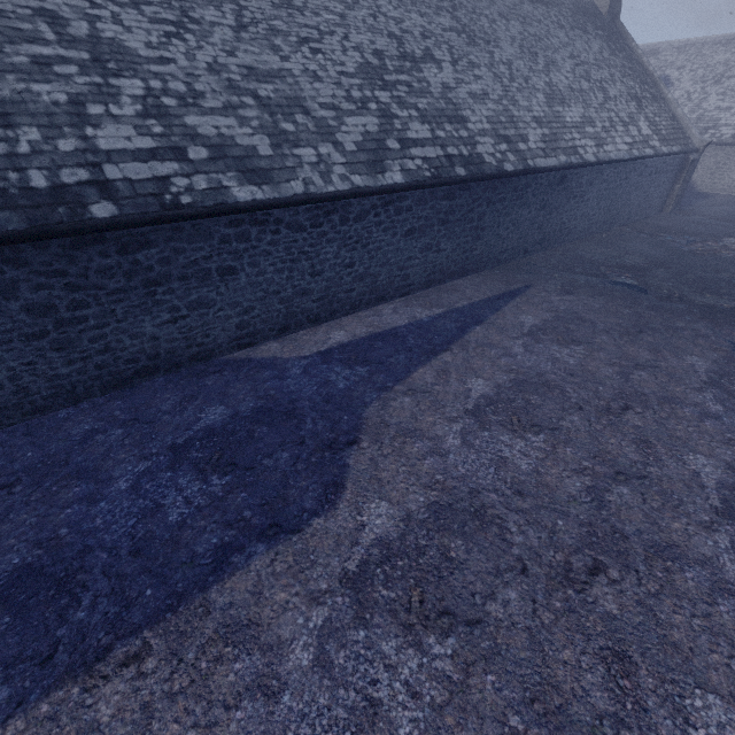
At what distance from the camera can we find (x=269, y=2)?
8617mm

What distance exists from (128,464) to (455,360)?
5923mm

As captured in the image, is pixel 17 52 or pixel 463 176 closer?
pixel 17 52

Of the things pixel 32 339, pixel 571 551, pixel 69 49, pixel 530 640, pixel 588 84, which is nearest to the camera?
pixel 530 640

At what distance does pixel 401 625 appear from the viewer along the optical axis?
3588mm

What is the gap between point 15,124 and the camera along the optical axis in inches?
208

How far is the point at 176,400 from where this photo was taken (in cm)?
649

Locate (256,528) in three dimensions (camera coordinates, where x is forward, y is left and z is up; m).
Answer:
(4.44, 1.34, -1.95)

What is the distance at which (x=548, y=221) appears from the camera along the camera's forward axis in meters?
13.1

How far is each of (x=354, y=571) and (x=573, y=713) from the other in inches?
86.2

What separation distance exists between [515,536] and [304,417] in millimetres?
3497

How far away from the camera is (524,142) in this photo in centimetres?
1125

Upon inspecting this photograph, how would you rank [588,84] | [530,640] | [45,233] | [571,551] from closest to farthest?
[530,640] < [571,551] < [45,233] < [588,84]

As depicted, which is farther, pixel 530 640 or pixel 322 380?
pixel 322 380

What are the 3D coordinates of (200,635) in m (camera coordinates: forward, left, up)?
(3.52, 1.60, -2.57)

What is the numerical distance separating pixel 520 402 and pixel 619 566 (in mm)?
2847

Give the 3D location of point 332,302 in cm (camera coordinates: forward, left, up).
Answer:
(883, 84, 156)

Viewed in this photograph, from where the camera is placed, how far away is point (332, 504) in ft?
15.5

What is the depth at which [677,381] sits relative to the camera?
6906 mm

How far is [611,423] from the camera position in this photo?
5969 millimetres

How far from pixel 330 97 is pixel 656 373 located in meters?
9.05

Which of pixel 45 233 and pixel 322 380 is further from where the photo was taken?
pixel 322 380

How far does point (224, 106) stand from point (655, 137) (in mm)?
18787
